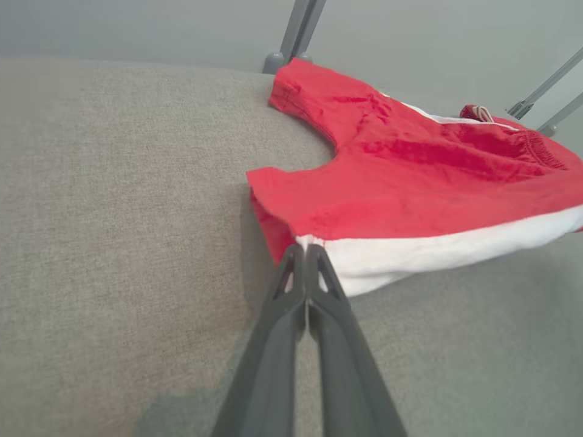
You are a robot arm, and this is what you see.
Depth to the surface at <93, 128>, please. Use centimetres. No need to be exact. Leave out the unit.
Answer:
22
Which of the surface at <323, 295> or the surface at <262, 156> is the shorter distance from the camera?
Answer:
surface at <323, 295>
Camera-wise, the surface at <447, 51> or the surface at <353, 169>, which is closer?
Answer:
surface at <353, 169>
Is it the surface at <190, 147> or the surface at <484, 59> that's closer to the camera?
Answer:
surface at <190, 147>
